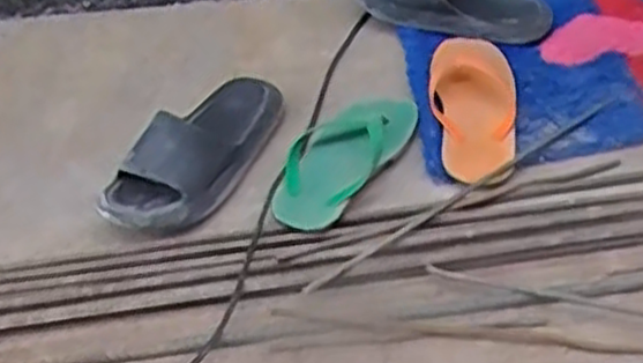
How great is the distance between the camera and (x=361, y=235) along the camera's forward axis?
90.4 centimetres

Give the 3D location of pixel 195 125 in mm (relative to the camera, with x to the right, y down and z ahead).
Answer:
(-145, -65, 1003)

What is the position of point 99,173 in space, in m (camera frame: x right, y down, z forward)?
(-0.276, -0.010, 1.090)

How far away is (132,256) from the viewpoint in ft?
3.008

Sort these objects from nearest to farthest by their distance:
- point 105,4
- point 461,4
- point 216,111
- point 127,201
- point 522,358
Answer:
point 522,358 < point 127,201 < point 216,111 < point 461,4 < point 105,4

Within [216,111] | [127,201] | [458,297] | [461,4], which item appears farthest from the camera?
[461,4]

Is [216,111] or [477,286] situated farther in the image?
[216,111]

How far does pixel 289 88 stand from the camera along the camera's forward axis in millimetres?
1119

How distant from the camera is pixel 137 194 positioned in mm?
951

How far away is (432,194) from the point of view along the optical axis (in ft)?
3.155

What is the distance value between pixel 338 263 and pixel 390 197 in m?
0.124

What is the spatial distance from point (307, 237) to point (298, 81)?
0.287 metres

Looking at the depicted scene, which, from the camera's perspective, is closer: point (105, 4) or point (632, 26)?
point (632, 26)

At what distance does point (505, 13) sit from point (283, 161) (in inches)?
14.92

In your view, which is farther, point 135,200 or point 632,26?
point 632,26

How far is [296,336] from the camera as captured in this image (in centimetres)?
81.3

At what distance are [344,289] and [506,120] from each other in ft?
1.060

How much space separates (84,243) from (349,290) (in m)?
0.301

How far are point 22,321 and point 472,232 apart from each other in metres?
0.461

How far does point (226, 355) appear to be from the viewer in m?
0.802

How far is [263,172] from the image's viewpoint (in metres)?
1.016

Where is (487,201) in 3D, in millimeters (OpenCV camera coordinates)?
(180, 22, 926)

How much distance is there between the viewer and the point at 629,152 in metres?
0.989
